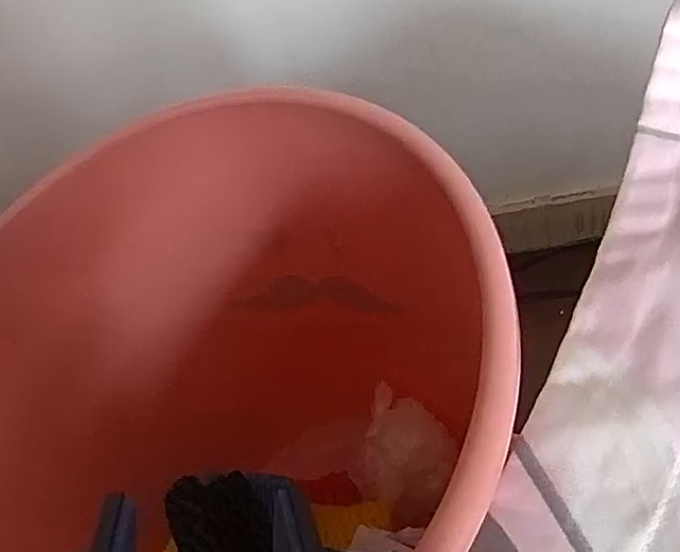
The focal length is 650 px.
[request] Can you tell how far the spot at pixel (223, 426) is from the camera?
[reply] 34.2 centimetres
[request] Camera-to-spot at pixel (509, 383) range?
[reply] 13.0 centimetres
[request] Estimate how far from the lens the spot at pixel (161, 210) is.
[reply] 26.7 centimetres
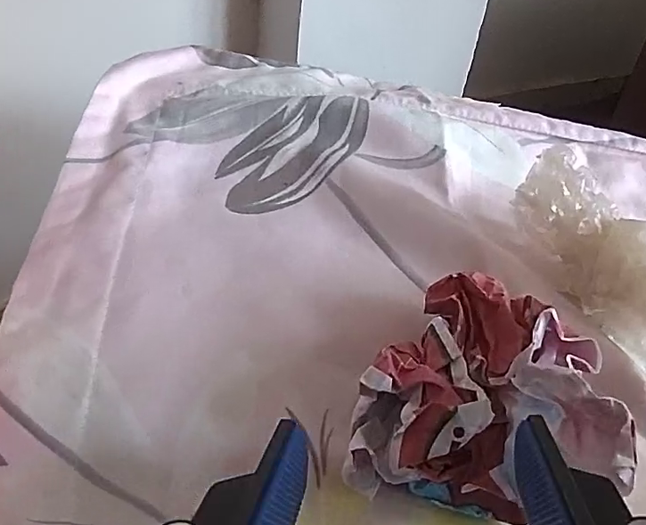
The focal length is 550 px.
[request] Can you tell how far the spot at pixel (131, 86) is from the camera?
[reply] 26.4 centimetres
[request] Camera-to-spot at pixel (323, 266) range?
[reply] 20.5 centimetres
[request] Estimate how far from the lens the spot at pixel (134, 300) is.
[reply] 18.3 centimetres
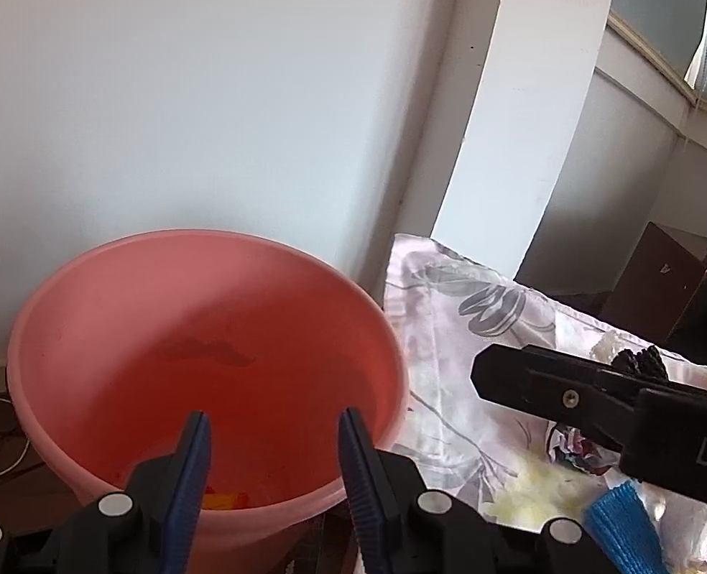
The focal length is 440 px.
[request] Can you tell how far the spot at pixel (172, 397) is from the camera?
[reply] 36.0 centimetres
[request] Camera-to-spot at pixel (371, 11) range?
[reply] 57.4 centimetres
[request] Estimate how far from the lens the spot at pixel (42, 265) is.
[reply] 57.2 centimetres
